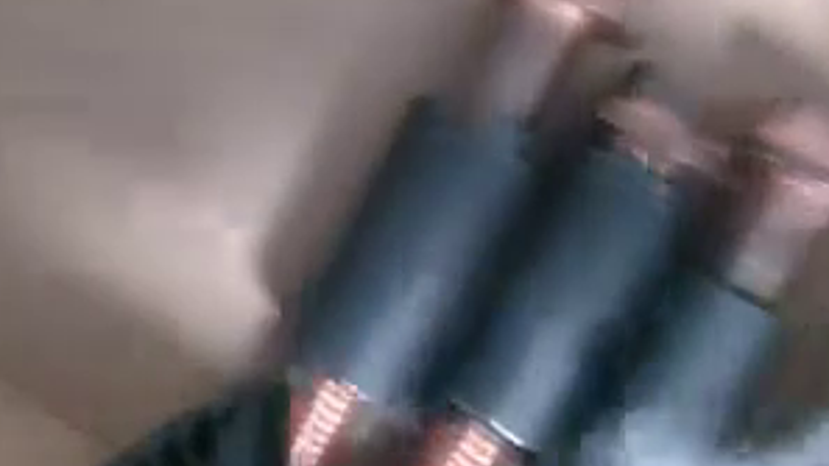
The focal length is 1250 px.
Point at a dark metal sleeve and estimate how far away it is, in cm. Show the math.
Location: (397, 294)
Edges: (353, 385), (472, 120)
Apparent span = √((472 - 353)² + (385 - 120)²) = 290 px
True span ≈ 3.6 cm
Distance from the camera = focal length · true span / apparent span = 1250 · 3.6 / 290 = 15.5 cm
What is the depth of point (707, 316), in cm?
15.9
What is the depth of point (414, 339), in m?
0.157
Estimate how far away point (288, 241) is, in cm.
16.1
